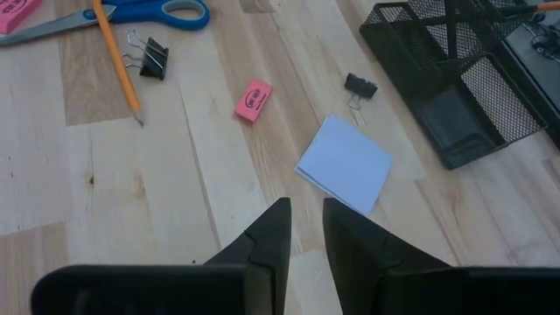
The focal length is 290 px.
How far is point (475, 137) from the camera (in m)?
0.274
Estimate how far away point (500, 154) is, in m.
0.336
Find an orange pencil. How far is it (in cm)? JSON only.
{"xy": [129, 91], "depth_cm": 23.8}
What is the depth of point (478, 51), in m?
0.312
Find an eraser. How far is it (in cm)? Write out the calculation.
Pixel: (251, 103)
Edges: (244, 94), (263, 105)
Apparent size = √((263 - 244)² + (105 - 94)²) = 22 px
Actual size ≈ 2.1 cm
Distance from the camera = focal length · actual size / apparent size = 290 · 2.1 / 22 = 27.7 cm
